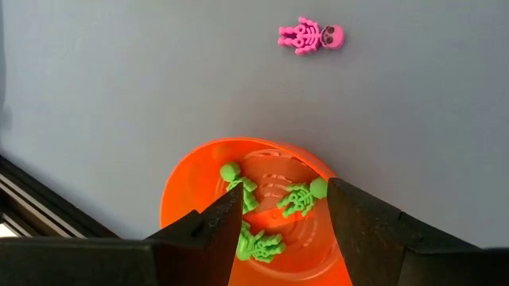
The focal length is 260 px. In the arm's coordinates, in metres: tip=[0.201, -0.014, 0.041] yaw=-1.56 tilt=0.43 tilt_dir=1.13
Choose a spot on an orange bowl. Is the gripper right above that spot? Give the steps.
Orange bowl: at (278, 164)
Spot straight below the gripper: (306, 164)
Error right in the image ≈ -0.017 m
Error up in the image ≈ -0.002 m
Image right, in the arm's axes = (cos(yaw), sin(yaw)) = (cos(-1.56), sin(-1.56)) = (0.011, -1.000)
Image up, in the arm's axes = (-sin(yaw), cos(yaw)) = (1.000, 0.011)
Move = error right · image right + error up · image up = -0.017 · (0.011, -1.000) + (-0.002) · (1.000, 0.011) = (-0.002, 0.017) m
Target = tip + move = (0.201, -0.014) + (-0.002, 0.017) = (0.199, 0.003) m
Length of the move = √((-0.002)² + 0.017²) = 0.017 m
Lined up (within 0.02 m)? 0.017 < 0.02, so yes
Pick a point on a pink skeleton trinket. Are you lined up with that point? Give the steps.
Pink skeleton trinket: at (303, 36)
Spot straight below the gripper: (306, 164)
Error right in the image ≈ -0.001 m
Error up in the image ≈ 0.072 m
Image right, in the arm's axes = (cos(yaw), sin(yaw)) = (cos(-1.56), sin(-1.56)) = (0.011, -1.000)
Image up, in the arm's axes = (-sin(yaw), cos(yaw)) = (1.000, 0.011)
Move = error right · image right + error up · image up = -0.001 · (0.011, -1.000) + 0.072 · (1.000, 0.011) = (0.072, 0.002) m
Target = tip + move = (0.201, -0.014) + (0.072, 0.002) = (0.273, -0.012) m
Length of the move = √(0.072² + 0.002²) = 0.072 m
Lined up (within 0.02 m)? 0.072 ≥ 0.02, so no
